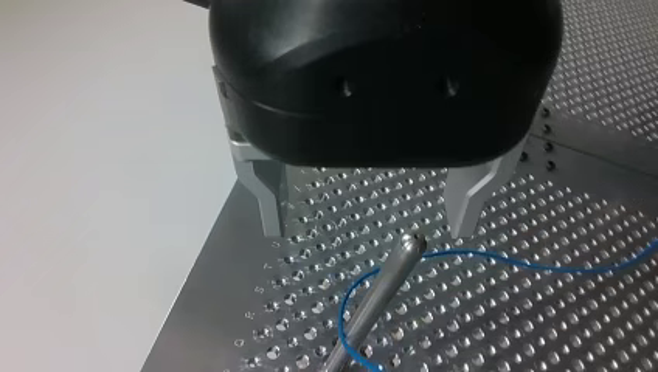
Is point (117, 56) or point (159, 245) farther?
point (117, 56)

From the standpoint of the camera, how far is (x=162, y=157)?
398mm

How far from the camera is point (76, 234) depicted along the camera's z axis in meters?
0.333

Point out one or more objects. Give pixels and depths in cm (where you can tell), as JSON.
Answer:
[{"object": "cable", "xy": [545, 268]}, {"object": "post", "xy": [387, 282], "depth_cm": 20.8}]

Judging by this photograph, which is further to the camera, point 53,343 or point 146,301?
point 146,301

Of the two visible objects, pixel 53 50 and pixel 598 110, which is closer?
pixel 53 50

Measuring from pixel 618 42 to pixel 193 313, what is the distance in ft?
2.391

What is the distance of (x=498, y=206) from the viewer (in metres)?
0.439

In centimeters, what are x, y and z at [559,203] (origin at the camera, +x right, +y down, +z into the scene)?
(21.9, 0.3, 46.0)

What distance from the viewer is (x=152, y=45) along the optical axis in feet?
1.658

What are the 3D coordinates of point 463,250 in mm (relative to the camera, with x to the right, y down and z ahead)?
(107, 42, 393)

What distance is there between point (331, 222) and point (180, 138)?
15.6 centimetres

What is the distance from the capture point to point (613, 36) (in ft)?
2.368

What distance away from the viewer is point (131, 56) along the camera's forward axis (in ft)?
1.592

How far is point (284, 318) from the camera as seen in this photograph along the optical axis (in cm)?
32.4

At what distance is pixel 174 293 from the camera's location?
0.320 m

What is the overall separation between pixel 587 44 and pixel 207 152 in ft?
1.905

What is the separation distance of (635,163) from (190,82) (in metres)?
0.493
